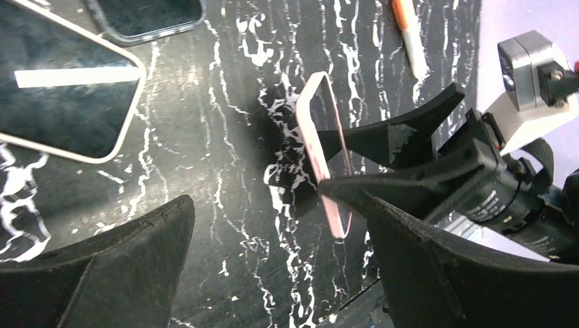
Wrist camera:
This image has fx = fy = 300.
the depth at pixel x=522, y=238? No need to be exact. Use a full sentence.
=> The distance between the camera and pixel x=522, y=238 comes out to 0.23 metres.
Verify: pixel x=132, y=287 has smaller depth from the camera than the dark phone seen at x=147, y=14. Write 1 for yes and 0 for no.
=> 1
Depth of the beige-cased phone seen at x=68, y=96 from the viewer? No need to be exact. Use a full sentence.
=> The distance between the camera and the beige-cased phone seen at x=68, y=96 comes out to 0.18 metres.
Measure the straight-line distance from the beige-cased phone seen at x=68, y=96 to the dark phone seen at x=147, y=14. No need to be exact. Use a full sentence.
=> As the crow flies, the beige-cased phone seen at x=68, y=96 to the dark phone seen at x=147, y=14 is 0.08 metres.
